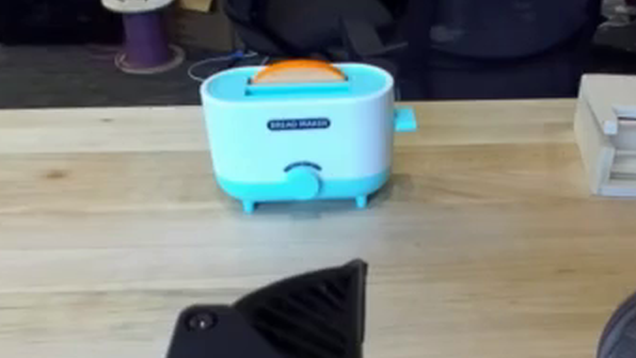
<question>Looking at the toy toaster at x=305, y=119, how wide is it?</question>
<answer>9.8 cm</answer>
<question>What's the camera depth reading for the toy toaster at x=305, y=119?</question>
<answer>46.1 cm</answer>
